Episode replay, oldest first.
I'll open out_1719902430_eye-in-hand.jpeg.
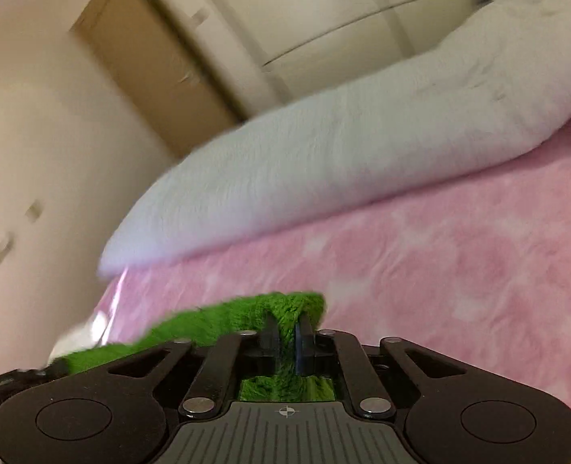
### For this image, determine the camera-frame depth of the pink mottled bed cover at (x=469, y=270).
34.4 centimeters

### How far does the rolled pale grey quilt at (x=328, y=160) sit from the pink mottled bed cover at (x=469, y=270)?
33.6 centimeters

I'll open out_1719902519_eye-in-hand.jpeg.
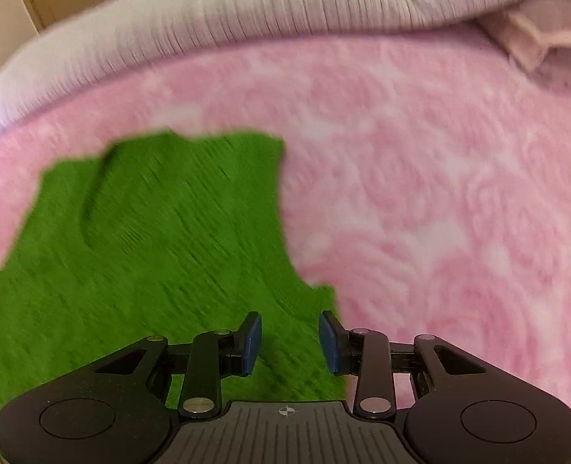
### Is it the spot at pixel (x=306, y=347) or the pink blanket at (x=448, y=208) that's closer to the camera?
the spot at pixel (x=306, y=347)

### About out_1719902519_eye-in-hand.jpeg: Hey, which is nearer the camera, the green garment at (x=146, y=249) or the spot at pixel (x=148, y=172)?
the green garment at (x=146, y=249)

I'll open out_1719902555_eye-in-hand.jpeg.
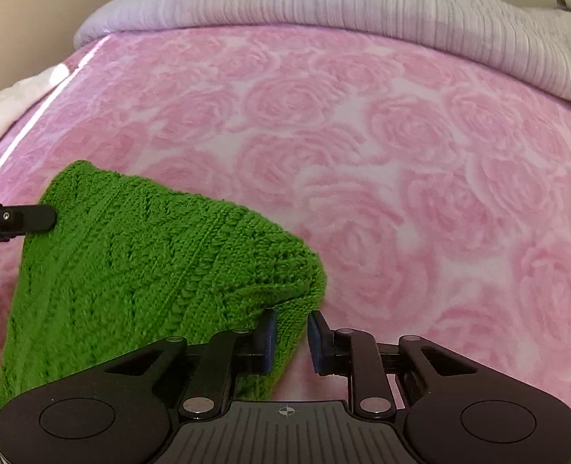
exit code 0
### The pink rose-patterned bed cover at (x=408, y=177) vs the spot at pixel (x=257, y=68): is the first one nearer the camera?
yep

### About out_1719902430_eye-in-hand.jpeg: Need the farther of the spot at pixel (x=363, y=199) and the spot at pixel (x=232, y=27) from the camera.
the spot at pixel (x=232, y=27)

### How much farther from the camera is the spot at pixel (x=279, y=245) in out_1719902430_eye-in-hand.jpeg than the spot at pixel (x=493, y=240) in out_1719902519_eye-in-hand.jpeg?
40.7 centimeters

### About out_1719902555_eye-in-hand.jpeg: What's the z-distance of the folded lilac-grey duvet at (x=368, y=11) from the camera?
44.9 centimeters

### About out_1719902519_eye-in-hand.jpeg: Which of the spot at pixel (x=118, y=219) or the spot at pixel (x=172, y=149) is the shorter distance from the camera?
the spot at pixel (x=118, y=219)

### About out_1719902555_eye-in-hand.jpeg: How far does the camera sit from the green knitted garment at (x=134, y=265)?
14.8 centimeters

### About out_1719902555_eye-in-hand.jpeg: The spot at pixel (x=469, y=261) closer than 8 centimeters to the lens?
nope

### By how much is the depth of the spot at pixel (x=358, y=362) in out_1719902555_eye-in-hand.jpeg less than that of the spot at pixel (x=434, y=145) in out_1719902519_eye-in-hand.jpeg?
19.0 centimeters

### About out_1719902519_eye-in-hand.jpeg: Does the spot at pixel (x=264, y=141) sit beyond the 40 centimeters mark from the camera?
nope

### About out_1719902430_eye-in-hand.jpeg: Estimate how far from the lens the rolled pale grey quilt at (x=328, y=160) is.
56.8 centimeters

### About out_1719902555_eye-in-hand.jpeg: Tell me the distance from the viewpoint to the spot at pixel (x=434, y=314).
17.1 centimeters

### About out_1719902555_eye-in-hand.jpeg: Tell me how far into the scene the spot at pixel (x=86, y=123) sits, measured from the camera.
35.1 centimeters

